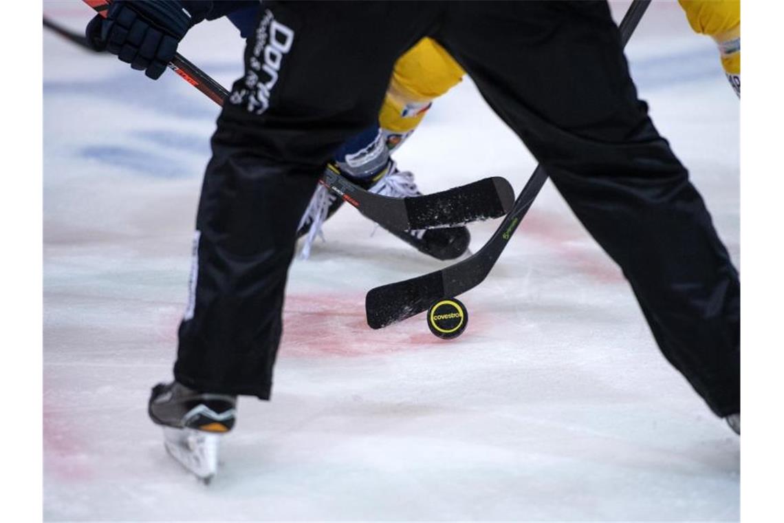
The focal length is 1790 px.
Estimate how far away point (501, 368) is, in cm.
281.5
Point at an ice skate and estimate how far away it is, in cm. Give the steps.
Position in the image: (390, 188)
Endpoints: (311, 202), (468, 232)
Size in pixels = sqrt((468 - 311)**2 + (232 - 202)**2) = 160 px
Real size ~ 30.1 cm
Distance = focal length * real size / size in pixels = 1790 * 30.1 / 160 = 336.7 cm
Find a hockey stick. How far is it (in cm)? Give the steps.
Position in the image: (68, 34)
Endpoints: (43, 18), (99, 51)
Size in pixels = sqrt((99 - 43)**2 + (51 - 18)**2) = 65 px
Real size ~ 16.0 cm
Distance = focal length * real size / size in pixels = 1790 * 16.0 / 65 = 440.6 cm
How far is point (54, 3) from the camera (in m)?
4.816
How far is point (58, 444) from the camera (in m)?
2.542
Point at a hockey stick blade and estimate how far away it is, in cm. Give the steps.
Position in the image: (427, 204)
Endpoints: (320, 183), (510, 204)
Size in pixels = sqrt((510 - 320)**2 + (204 - 183)**2) = 191 px
Real size ~ 33.6 cm
Distance = focal length * real size / size in pixels = 1790 * 33.6 / 191 = 314.9 cm
